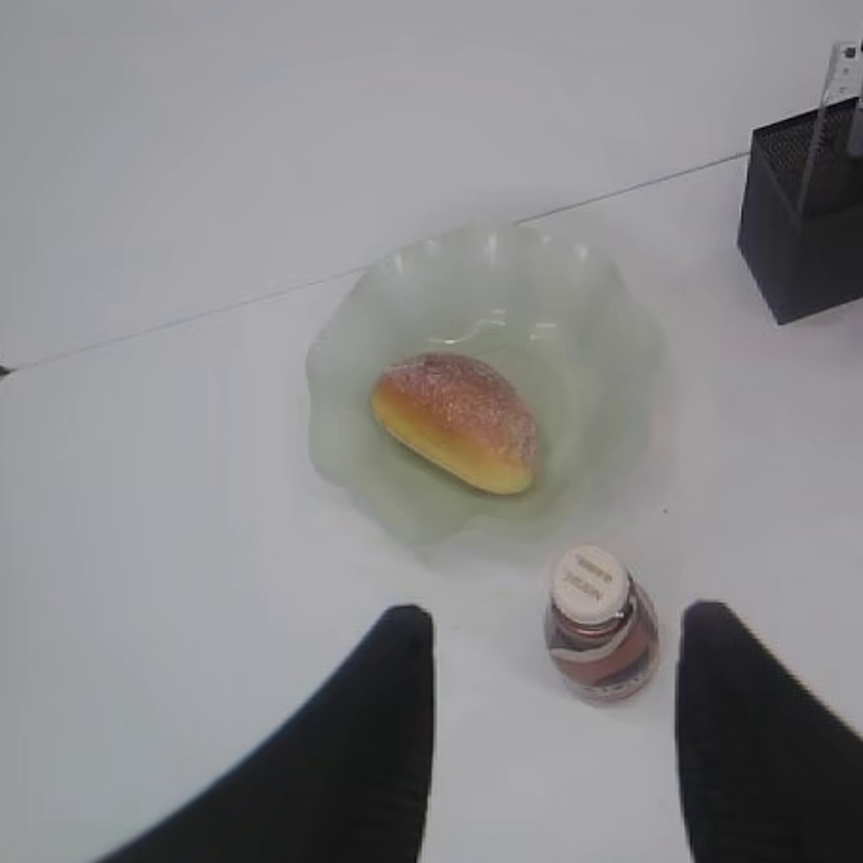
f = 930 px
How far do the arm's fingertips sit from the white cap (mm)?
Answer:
The gap is 267 mm.
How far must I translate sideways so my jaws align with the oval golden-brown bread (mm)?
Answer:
Looks like 58 mm to the left.
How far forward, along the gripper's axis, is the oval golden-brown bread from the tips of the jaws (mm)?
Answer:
409 mm.
